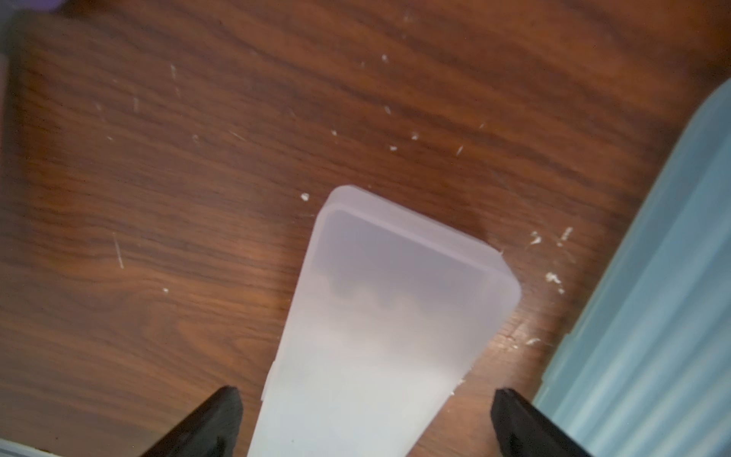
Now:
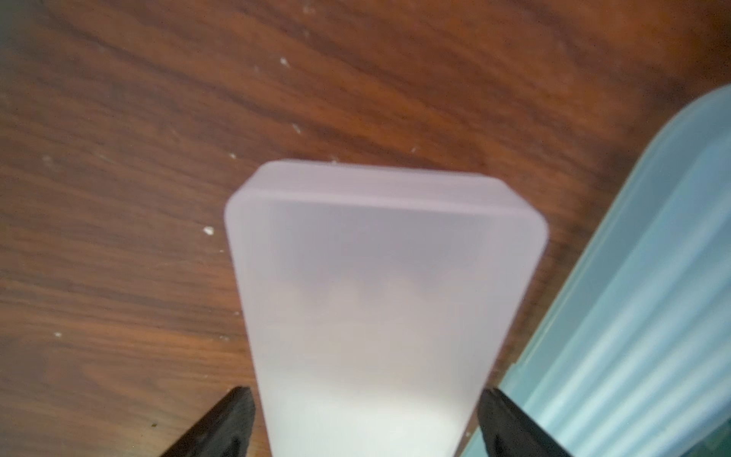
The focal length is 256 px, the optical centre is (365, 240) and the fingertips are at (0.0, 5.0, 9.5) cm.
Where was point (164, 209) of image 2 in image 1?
[273, 178]
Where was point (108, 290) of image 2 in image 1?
[215, 250]
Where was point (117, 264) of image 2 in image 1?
[227, 225]
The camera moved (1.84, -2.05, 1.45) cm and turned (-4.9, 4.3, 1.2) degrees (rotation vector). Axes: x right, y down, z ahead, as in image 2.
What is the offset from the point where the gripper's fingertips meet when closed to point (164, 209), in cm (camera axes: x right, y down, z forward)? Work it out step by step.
Match in image 1: (273, 178)
Lens distortion: small
Without the rotation = (273, 178) rotated by (4.9, -4.3, -1.2) degrees = (246, 154)
Parallax in x = 246 - 164 = 82 px
Pixels from centre = 246 - 365 = -119 px
Depth = (focal length * move right - pixels from centre * move ahead) / parallax = (256 * 1.84 - (-119) * 1.45) / 82 = (471.04 - (-172.55)) / 82 = 643.59 / 82 = 7.8 cm
Right of the camera = (x - centre x) * depth / focal length = (164 - 365) * 7.8 / 256 = -6.1 cm
Down from the camera = (y - centre y) * depth / focal length = (209 - 240) * 7.8 / 256 = -0.9 cm
Offset = (right, down, depth) - fingertips = (-6.1, -0.9, 7.8) - (0.0, 5.0, 9.5) = (-6.1, -5.9, -1.7) cm
Would closing now pinch that exact spot? no
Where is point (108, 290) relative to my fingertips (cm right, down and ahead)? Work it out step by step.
Match in image 1: (215, 250)
Lens distortion: small
Without the rotation = (215, 250) rotated by (4.9, -4.3, -1.2) degrees = (188, 232)
Parallax in x = 188 - 108 = 80 px
Pixels from centre = 188 - 365 = -177 px
Depth = (focal length * move right - pixels from centre * move ahead) / parallax = (256 * 1.84 - (-177) * 1.45) / 80 = (471.04 - (-256.65)) / 80 = 727.69 / 80 = 9.1 cm
Right of the camera: about -9.2 cm
Down from the camera: about 1.6 cm
Offset = (right, down, depth) - fingertips = (-9.2, 1.6, 9.1) - (0.0, 5.0, 9.5) = (-9.2, -3.4, -0.4) cm
Would closing now pinch that exact spot? no
